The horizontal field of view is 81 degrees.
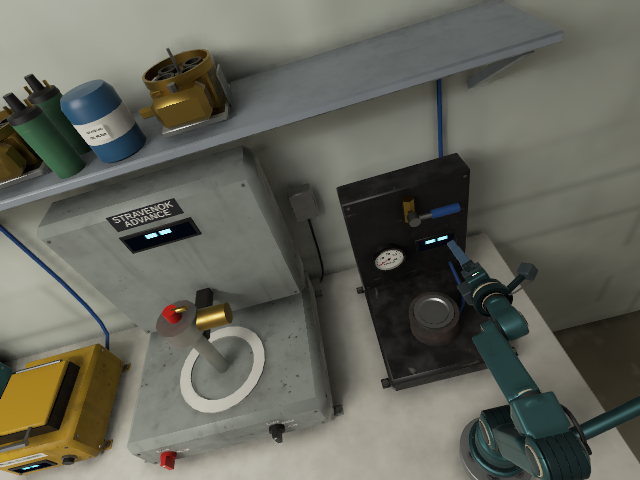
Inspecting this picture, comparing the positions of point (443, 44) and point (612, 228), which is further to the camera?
point (612, 228)

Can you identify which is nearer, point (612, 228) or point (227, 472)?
point (227, 472)

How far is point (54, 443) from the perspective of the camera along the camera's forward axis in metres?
0.981

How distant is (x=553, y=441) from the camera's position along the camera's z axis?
47.6cm

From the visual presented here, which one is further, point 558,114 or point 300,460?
point 558,114

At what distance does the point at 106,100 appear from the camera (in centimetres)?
62.6

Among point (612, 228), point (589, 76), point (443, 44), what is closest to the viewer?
point (443, 44)

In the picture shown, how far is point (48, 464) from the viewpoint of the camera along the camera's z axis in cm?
103.6

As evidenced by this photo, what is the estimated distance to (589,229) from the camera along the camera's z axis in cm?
136.6

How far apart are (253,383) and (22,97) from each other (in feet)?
2.700

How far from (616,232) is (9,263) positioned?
2037 millimetres

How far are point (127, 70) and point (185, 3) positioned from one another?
0.615ft

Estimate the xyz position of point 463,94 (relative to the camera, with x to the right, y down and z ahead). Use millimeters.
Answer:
(355, -360, 930)

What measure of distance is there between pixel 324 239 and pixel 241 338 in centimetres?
39.6

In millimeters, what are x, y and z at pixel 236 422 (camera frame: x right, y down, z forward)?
(-202, 442, 909)

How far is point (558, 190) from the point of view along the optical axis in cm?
120.6

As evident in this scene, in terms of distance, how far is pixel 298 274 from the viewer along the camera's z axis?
1059mm

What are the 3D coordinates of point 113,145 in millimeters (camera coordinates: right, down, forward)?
(-363, -166, 661)

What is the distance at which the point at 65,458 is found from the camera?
3.340ft

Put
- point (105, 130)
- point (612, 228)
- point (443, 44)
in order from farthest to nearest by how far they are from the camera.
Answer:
point (612, 228) → point (443, 44) → point (105, 130)

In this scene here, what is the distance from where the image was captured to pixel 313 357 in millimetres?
974

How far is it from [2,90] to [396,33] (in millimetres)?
826

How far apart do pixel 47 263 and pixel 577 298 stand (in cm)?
206.4
